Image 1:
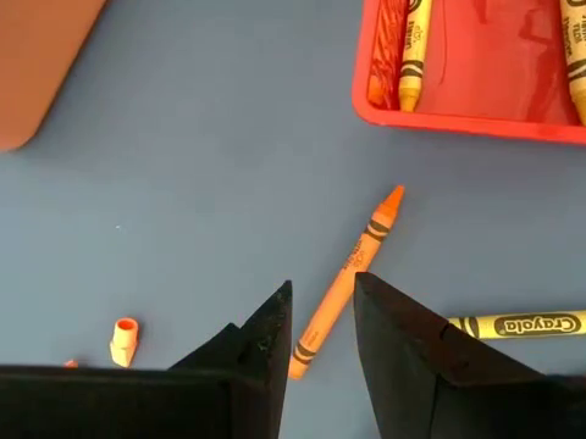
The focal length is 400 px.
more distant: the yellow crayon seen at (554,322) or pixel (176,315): pixel (176,315)
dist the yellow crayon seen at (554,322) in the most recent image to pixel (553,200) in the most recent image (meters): 0.05
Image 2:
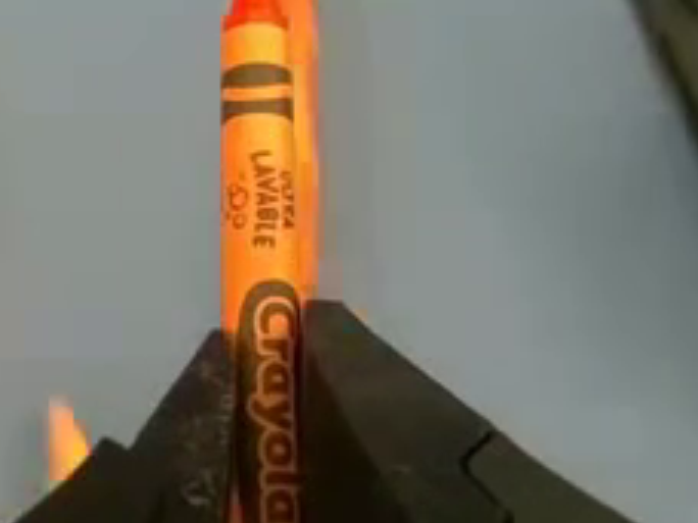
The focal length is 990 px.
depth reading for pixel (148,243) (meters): 0.16
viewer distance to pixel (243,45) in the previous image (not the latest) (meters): 0.18
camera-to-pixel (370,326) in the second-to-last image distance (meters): 0.09
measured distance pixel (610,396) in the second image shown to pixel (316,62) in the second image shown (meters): 0.08
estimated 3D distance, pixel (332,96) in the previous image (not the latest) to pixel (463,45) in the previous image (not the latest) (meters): 0.06
